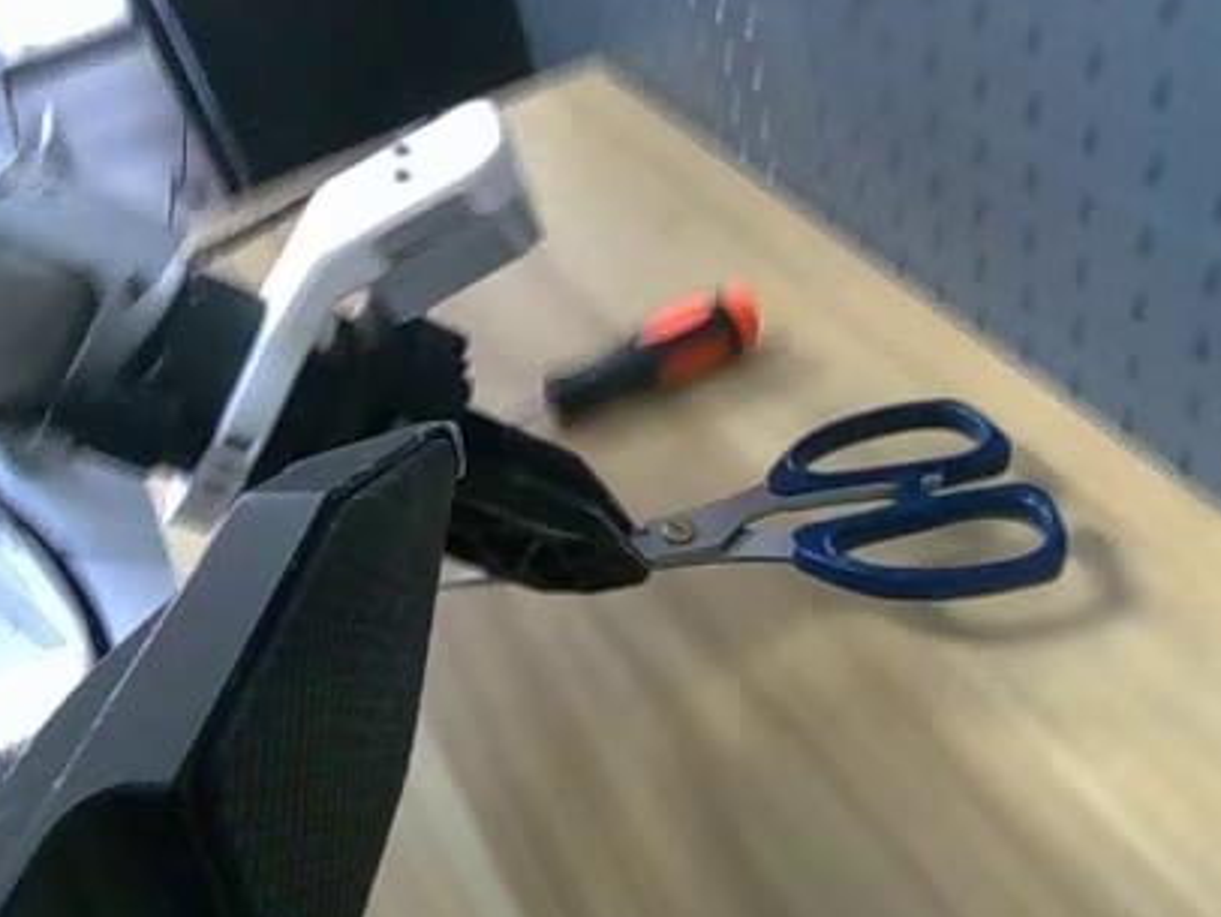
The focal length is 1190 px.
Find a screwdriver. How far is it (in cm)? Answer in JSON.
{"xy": [696, 338], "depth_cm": 45.3}
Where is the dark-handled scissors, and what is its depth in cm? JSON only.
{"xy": [936, 491], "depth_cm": 39.2}
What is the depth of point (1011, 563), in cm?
35.2
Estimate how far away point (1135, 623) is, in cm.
35.0
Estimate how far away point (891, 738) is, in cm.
33.7
